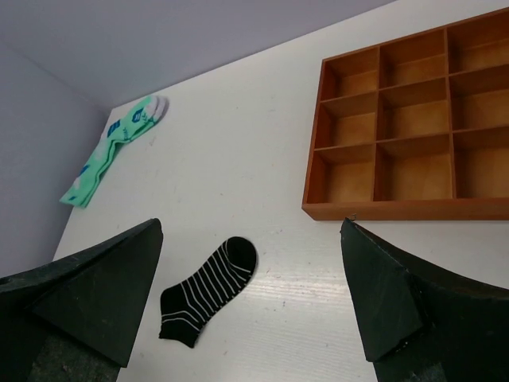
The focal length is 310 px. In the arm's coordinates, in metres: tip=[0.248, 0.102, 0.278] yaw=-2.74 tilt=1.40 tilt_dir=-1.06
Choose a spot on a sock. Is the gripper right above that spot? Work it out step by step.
Sock: pixel (189, 302)
Spot straight below the gripper: (380, 303)
Offset right in the picture ~ -0.286 m
Offset up in the picture ~ 0.019 m
Picture right, in the arm's axes = (cos(yaw), sin(yaw)) = (cos(-2.74), sin(-2.74)) = (-0.920, -0.391)
Picture up, in the arm's axes = (-sin(yaw), cos(yaw)) = (0.391, -0.920)
Move = offset right * picture right + offset up * picture up = -0.286 * (-0.920, -0.391) + 0.019 * (0.391, -0.920) = (0.271, 0.094) m
New position = tip + move = (0.248, 0.102) + (0.271, 0.094) = (0.519, 0.196) m
Distance to move = sqrt(0.271**2 + 0.094**2) = 0.287 m
Lined up (within 0.02 m)? 0.287 >= 0.02, so no
